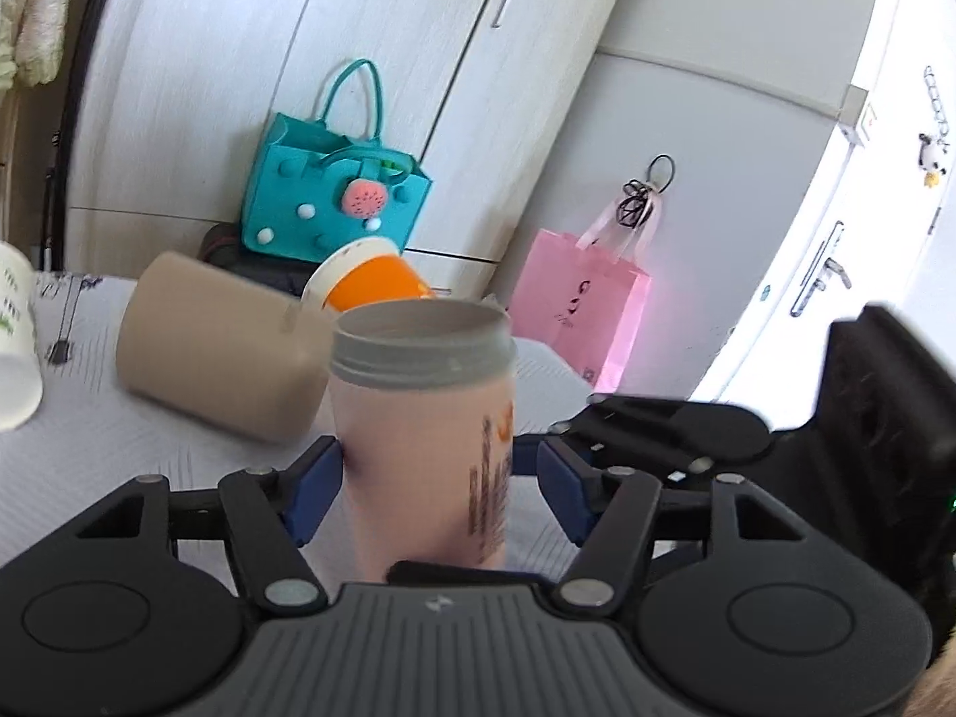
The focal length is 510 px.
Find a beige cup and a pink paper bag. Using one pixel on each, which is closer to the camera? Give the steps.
Beige cup: pixel (423, 374), depth: about 12.8 cm
Pink paper bag: pixel (577, 298), depth: about 103.2 cm
Depths: 12.8 < 103.2
Closer: beige cup
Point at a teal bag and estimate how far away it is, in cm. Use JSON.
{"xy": [319, 191], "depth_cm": 78.2}
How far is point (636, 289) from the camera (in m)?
0.90
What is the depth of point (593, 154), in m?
1.13
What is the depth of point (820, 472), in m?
0.14
